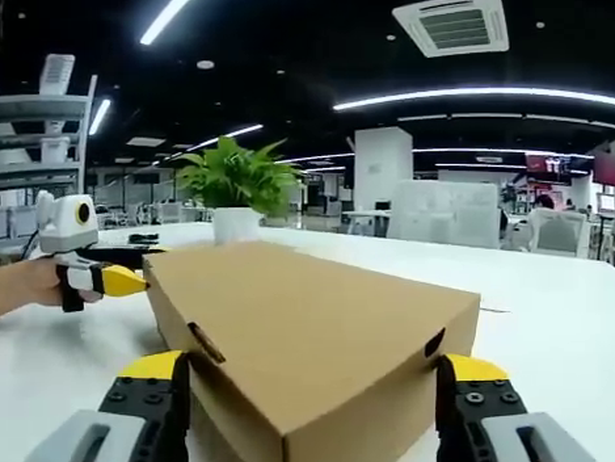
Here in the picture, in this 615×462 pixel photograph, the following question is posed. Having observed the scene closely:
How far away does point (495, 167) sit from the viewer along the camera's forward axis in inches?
182.46

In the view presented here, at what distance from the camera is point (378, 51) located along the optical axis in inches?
100.01

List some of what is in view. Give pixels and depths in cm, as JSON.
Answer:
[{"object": "lid", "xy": [308, 294], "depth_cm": 16.3}]

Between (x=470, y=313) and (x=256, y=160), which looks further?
(x=256, y=160)

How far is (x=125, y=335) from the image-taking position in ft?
0.860

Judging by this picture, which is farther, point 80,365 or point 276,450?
point 80,365

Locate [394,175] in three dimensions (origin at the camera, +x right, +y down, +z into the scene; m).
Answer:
(1.539, -0.992, 4.678)

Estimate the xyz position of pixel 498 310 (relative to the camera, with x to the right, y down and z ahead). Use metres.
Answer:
(0.287, 0.117, 0.328)

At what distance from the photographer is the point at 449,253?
2.443 ft

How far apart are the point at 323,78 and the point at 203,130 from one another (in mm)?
2817

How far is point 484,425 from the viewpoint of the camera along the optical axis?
4.9cm

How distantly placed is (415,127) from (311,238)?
4688 millimetres

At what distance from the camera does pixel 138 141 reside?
4.692m

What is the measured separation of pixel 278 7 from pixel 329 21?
0.518 metres

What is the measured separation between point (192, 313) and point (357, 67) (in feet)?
11.615

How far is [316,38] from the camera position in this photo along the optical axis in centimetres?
240.3

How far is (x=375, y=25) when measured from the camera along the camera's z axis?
2.076 metres
